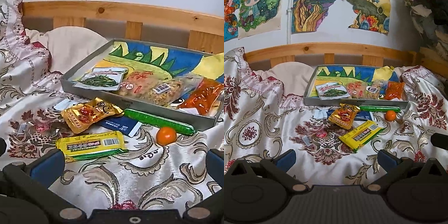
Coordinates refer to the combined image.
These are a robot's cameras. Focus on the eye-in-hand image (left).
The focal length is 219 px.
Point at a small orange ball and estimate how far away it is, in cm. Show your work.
Location: (166, 136)
Edge pixels: (155, 136), (176, 136)
Size in pixels = 176 − 155 = 21 px
Physical size ≈ 3.3 cm
Depth = focal length × physical size ÷ size in pixels = 219 × 3.3 ÷ 21 = 34.4 cm
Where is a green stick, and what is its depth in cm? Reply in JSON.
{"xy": [158, 121], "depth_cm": 37.2}
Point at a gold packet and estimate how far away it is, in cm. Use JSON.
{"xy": [89, 116], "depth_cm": 37.6}
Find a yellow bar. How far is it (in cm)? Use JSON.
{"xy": [91, 145], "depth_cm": 31.2}
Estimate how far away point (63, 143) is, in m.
0.315
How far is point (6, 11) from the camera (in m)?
0.547
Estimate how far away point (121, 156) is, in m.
0.307
